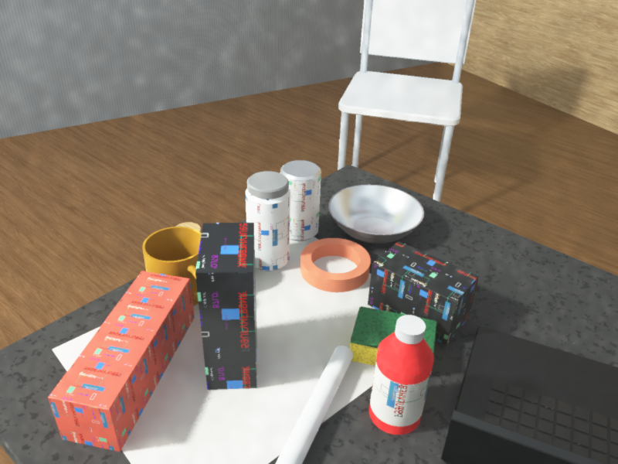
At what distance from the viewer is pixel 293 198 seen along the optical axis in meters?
0.901

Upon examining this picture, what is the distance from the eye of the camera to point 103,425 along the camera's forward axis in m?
0.588

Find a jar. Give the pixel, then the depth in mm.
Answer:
[269, 218], 819 mm

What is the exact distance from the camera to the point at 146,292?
720 millimetres

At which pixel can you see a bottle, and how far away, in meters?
(401, 377), 0.589 meters

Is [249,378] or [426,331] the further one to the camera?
[426,331]

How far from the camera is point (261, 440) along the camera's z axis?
0.628 meters

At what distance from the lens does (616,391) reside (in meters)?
0.687

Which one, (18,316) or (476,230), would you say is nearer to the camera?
(476,230)

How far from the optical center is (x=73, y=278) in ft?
6.231

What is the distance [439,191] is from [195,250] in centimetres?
147.0

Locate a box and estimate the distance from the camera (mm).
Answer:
(228, 304), 609 mm

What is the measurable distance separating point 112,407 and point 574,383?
54.2 cm

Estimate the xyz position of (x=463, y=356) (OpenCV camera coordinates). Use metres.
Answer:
(0.203, 0.165, 0.743)

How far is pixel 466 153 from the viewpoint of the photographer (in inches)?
110.10

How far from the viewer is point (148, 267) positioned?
30.54 inches

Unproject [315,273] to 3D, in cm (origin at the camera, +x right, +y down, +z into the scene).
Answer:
(1.0, 6.2, 84.0)

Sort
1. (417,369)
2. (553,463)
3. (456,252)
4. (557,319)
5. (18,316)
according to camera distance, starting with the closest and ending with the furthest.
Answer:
(553,463), (417,369), (557,319), (456,252), (18,316)

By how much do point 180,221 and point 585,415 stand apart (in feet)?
5.834

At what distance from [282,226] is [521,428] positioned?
0.414 m
